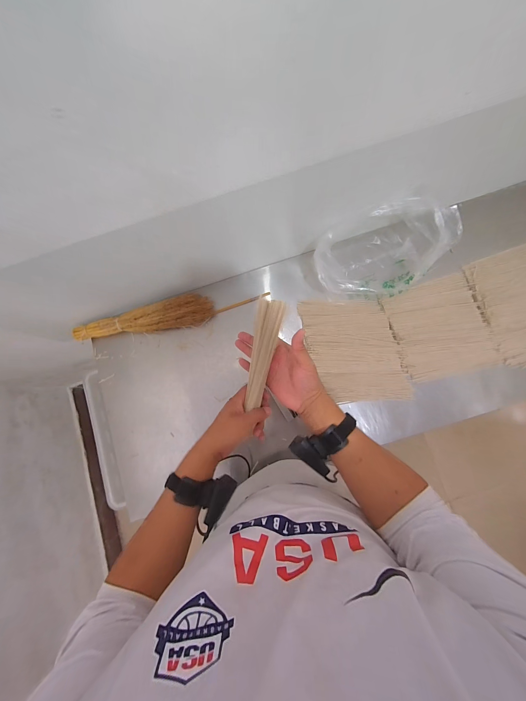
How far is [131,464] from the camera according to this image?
701 millimetres

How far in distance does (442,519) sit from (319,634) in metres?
0.233

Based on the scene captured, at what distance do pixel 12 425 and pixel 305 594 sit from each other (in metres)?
1.449

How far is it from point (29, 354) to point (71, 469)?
0.592 m

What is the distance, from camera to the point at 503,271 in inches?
28.43

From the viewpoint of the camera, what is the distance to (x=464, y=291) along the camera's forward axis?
733 millimetres

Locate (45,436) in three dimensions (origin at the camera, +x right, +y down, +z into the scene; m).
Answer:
(-1.058, 0.420, 1.236)

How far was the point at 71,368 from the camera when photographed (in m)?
1.382

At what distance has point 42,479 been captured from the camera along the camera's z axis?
1.135 meters

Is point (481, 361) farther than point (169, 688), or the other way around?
point (481, 361)

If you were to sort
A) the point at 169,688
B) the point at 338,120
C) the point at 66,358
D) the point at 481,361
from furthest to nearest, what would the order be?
the point at 66,358
the point at 481,361
the point at 338,120
the point at 169,688

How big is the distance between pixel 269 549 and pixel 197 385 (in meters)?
0.515

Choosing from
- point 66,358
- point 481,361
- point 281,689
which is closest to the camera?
point 281,689

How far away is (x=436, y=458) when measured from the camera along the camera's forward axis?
151.6 cm

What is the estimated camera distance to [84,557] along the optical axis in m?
1.137

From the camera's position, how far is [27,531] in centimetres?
101.4

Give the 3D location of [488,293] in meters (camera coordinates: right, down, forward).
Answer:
(0.637, -0.162, 0.718)

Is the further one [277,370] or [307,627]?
[277,370]

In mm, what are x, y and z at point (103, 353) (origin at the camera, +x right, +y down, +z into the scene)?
(-486, 10, 774)

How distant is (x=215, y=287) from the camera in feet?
2.676

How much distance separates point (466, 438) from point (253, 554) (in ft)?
5.588

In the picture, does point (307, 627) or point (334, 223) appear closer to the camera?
point (307, 627)

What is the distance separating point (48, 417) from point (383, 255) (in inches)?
64.89
